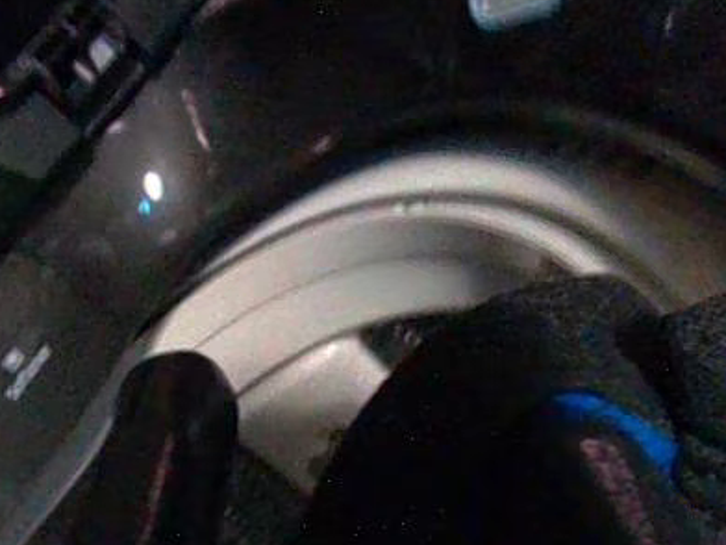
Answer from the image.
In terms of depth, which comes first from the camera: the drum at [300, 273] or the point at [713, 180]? the point at [713, 180]
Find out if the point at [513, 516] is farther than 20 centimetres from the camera no
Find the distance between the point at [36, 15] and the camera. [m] 0.318 metres
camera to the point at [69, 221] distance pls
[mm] 372 millimetres
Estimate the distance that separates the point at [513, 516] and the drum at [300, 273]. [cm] 37.0 centimetres
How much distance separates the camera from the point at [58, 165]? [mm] 353 millimetres
